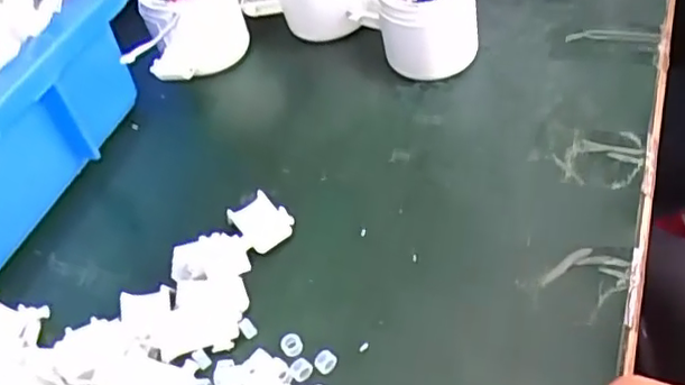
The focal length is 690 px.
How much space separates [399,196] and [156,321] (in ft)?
0.435

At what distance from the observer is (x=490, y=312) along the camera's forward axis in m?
0.306

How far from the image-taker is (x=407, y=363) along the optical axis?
0.299 m

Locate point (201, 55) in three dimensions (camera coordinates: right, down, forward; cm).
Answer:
(-8.8, -8.6, 45.9)

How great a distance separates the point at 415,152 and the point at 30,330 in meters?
0.208

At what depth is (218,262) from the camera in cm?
34.5

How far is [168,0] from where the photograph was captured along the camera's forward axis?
1.464 ft

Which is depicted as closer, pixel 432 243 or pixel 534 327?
pixel 534 327

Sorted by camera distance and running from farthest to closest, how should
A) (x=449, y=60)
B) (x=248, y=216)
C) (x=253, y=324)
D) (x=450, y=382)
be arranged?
(x=449, y=60) > (x=248, y=216) > (x=253, y=324) > (x=450, y=382)

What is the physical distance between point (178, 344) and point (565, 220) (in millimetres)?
192

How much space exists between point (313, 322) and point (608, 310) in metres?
0.135

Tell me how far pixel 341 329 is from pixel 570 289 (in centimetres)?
10.7

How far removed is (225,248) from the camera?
1.151ft

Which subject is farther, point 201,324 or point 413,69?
point 413,69

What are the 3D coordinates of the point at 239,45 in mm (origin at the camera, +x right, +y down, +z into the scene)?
(-66, -96, 474)

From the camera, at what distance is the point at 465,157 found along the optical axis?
378mm

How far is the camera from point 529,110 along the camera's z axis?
0.400 metres

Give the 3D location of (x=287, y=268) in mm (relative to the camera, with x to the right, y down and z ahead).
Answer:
(-26, 38, 343)

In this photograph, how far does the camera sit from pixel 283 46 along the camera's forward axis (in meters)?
0.483

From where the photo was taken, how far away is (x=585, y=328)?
290mm

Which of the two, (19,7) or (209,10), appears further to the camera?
(209,10)

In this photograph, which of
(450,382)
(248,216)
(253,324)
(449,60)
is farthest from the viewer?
(449,60)
